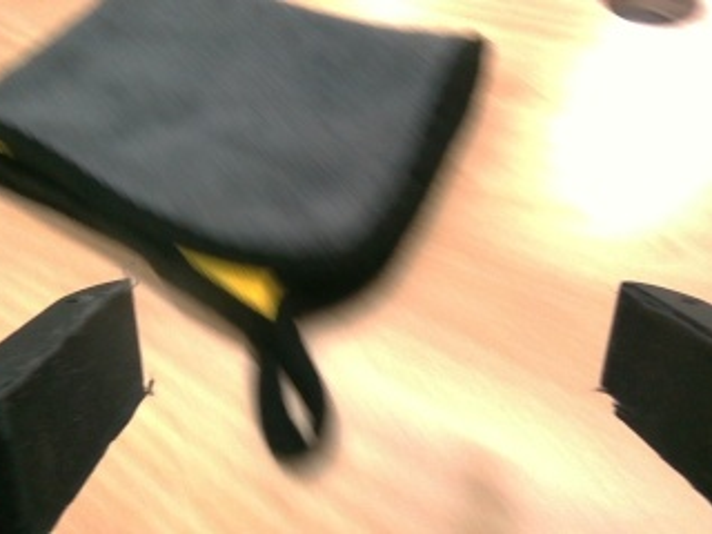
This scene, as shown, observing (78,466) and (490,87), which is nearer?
(78,466)

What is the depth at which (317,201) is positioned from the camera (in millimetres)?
193

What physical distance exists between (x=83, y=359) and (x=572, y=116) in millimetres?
217

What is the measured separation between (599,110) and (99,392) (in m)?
0.228

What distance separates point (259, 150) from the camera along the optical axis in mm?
210

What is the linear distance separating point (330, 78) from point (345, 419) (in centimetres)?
16.4

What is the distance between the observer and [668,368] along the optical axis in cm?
7.9

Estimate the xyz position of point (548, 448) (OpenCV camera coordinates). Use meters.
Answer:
(0.056, 0.053, 0.143)

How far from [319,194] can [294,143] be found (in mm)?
32

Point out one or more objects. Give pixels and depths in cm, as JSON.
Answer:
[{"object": "cloth", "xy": [228, 143], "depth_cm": 21.3}, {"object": "yellow tag", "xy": [239, 279], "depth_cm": 16.9}]

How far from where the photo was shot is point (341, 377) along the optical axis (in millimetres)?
155

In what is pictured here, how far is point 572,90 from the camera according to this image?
8.99 inches

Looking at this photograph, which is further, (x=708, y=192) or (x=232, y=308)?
(x=708, y=192)

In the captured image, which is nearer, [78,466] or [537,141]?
[78,466]

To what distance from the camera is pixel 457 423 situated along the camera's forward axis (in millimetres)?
147

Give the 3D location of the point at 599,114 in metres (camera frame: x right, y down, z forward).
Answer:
(0.108, -0.068, 0.219)

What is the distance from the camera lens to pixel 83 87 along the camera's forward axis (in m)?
0.237

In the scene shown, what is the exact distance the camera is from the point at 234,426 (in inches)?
5.76
